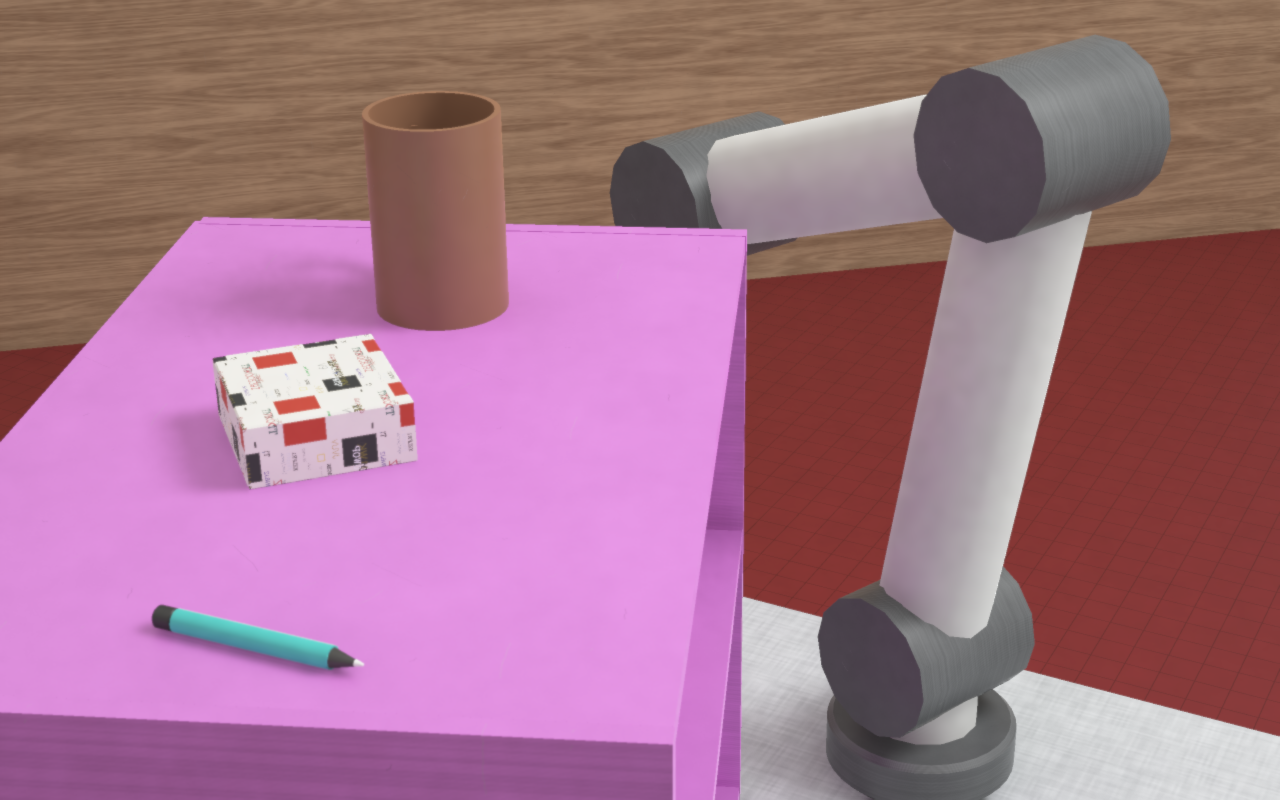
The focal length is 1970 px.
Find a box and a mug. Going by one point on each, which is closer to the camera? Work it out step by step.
Box: pixel (314, 411), depth: about 84.3 cm
Mug: pixel (437, 209), depth: about 96.8 cm
Depths: 84.3 < 96.8
Closer: box
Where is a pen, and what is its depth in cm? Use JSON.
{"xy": [251, 638], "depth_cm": 72.1}
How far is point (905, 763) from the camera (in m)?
1.26
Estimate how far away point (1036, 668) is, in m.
2.89
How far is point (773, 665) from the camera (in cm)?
142.8
